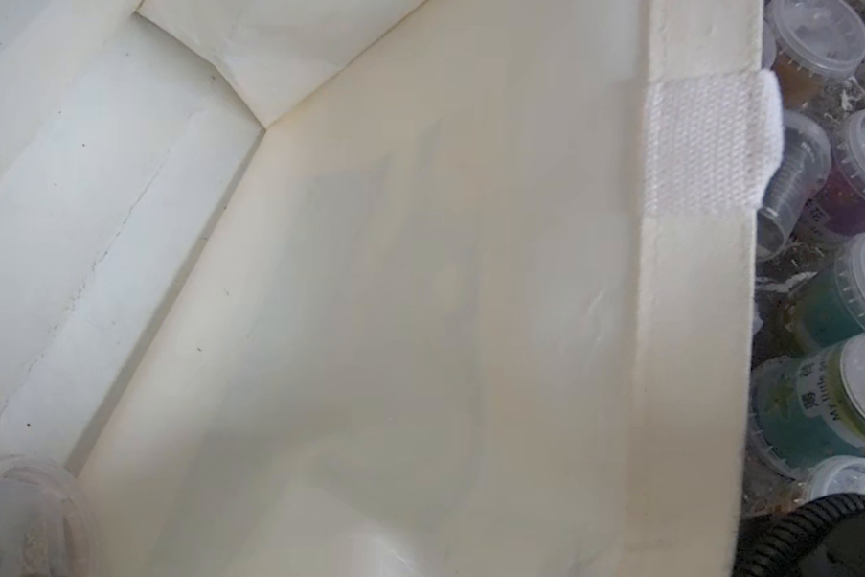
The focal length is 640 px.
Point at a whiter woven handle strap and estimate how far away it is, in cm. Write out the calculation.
Pixel: (711, 151)
Endpoints: (710, 75), (714, 214)
Span in pixels = √((714 - 710)² + (214 - 75)²) = 139 px
Physical span ≈ 3.5 cm
Distance = focal length × physical span / span in pixels = 640 × 3.5 / 139 = 16.1 cm
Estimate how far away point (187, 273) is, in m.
0.34
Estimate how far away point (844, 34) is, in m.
0.44
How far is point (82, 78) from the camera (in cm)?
35.3
